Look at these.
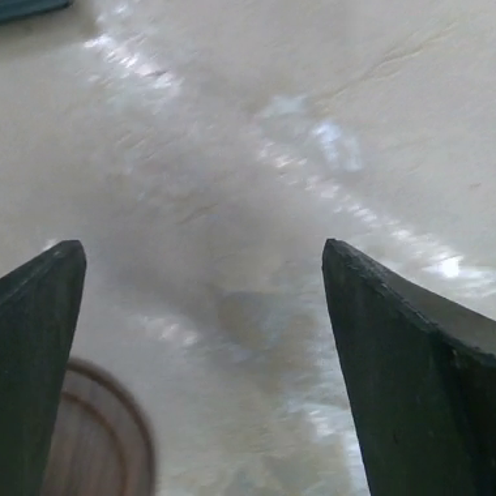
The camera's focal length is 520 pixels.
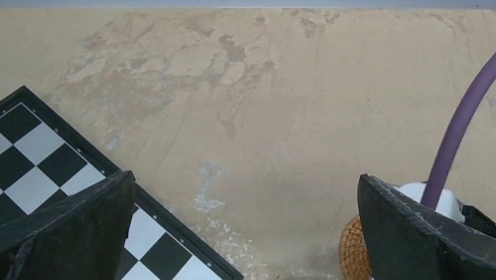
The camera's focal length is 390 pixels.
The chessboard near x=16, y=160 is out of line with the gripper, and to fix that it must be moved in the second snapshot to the right.
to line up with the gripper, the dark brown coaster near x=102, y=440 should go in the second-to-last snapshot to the right.
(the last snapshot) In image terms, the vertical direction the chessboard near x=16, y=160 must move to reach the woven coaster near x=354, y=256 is down.
